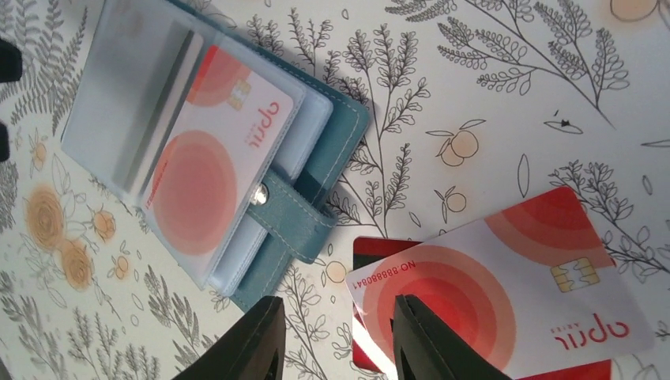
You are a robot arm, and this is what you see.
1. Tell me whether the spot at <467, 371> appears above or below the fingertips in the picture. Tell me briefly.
In the picture, the spot at <467, 371> is below the fingertips.
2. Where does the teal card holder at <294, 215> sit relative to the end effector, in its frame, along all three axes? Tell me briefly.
Estimate: 0.019 m to the left, 0.008 m up and 0.042 m forward.
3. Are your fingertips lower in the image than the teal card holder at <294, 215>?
Yes.
